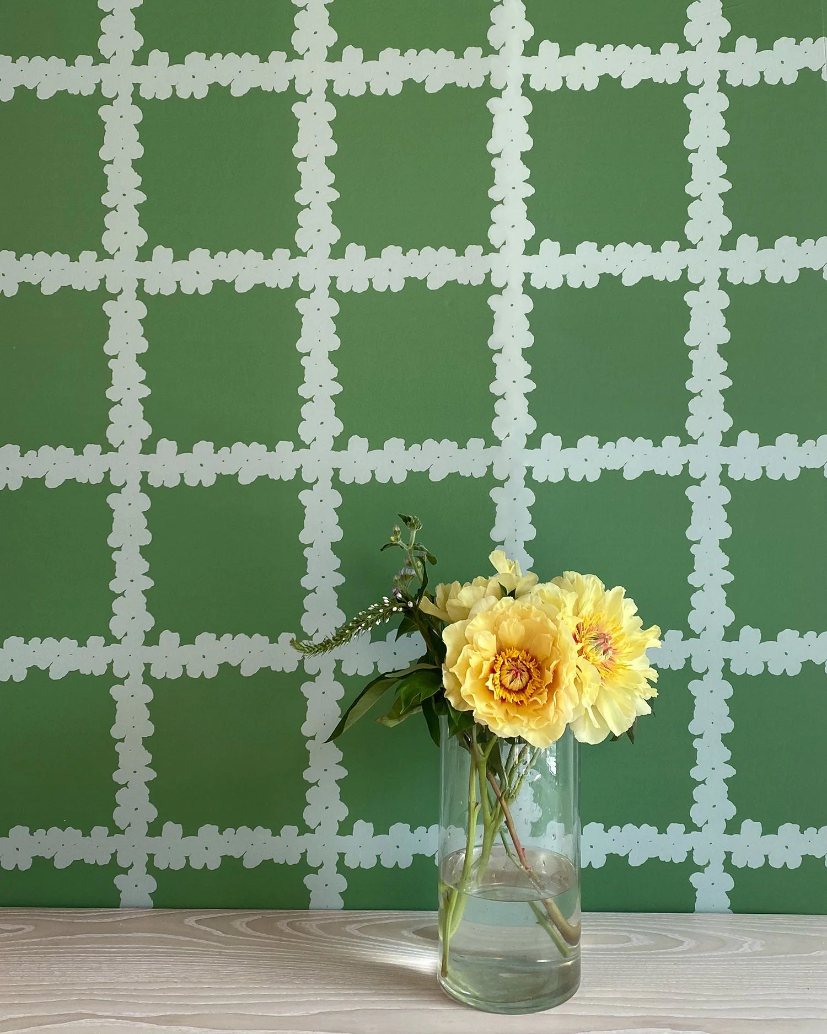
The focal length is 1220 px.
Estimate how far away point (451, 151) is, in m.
1.01
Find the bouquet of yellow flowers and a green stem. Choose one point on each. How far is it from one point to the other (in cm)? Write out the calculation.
Bouquet of yellow flowers: at (504, 700), depth ≈ 82.8 cm
Green stem: at (466, 868), depth ≈ 88.3 cm
Gap in the image plane ≈ 13.2 cm
Depth gap = 88.3 − 82.8 = 5.5 cm
Distance = √(gap in the image plane² + depth gap²) = √(13.2² + 5.5²) = 14.3 cm
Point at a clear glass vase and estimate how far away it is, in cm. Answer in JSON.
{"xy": [509, 872], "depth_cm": 88.7}
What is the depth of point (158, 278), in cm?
102.3
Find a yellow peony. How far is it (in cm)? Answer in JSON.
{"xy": [603, 653], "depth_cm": 85.4}
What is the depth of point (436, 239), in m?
1.01
